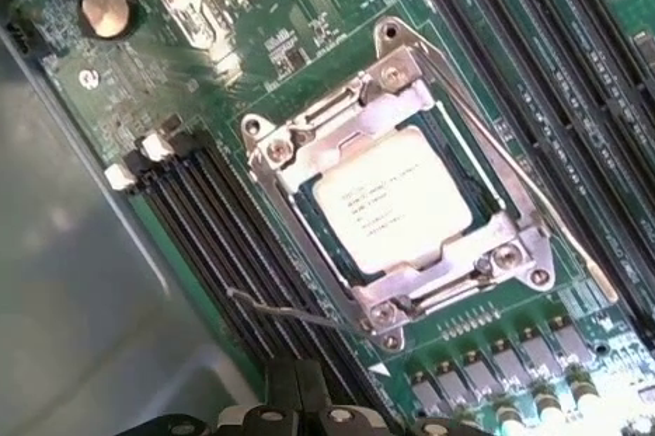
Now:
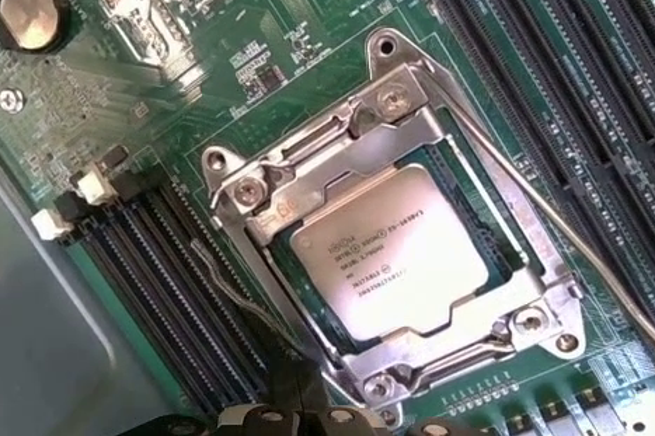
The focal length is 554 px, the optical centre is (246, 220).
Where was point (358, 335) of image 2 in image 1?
[366, 270]
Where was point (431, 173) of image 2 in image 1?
[425, 134]
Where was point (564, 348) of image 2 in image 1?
[537, 281]
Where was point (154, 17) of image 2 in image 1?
[205, 10]
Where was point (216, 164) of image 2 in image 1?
[252, 129]
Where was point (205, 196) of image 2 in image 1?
[243, 155]
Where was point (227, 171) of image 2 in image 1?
[261, 135]
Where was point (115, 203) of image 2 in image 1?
[171, 160]
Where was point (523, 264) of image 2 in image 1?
[501, 209]
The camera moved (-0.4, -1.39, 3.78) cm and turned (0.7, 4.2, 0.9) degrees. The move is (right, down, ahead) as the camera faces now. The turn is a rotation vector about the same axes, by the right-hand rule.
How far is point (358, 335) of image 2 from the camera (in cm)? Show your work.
In image 1: (366, 270)
Lens distortion: small
Without the rotation = (366, 270) rotated by (-0.7, -4.2, -0.9) degrees = (325, 275)
Shift in y = 275 - 335 = -60 px
Pixels from centre = 275 - 220 = 55 px
Depth = (focal length · move down - pixels from centre · move ahead) / shift = (554 · (-1.39) - 55 · 3.78) / (-60) = (-770.06 - 207.9) / (-60) = -977.96 / (-60) = 16.3 cm
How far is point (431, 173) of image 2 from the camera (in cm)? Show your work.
In image 1: (425, 134)
Lens distortion: small
Without the rotation = (425, 134) rotated by (-0.7, -4.2, -0.9) degrees = (380, 140)
Shift in x = 380 - 431 = -51 px
Pixels from centre = 380 - 246 = 134 px
Depth = (focal length · move right - pixels from centre · move ahead) / shift = (554 · (-0.4) - 134 · 3.78) / (-51) = (-221.6 - 506.52) / (-51) = -728.12 / (-51) = 14.3 cm
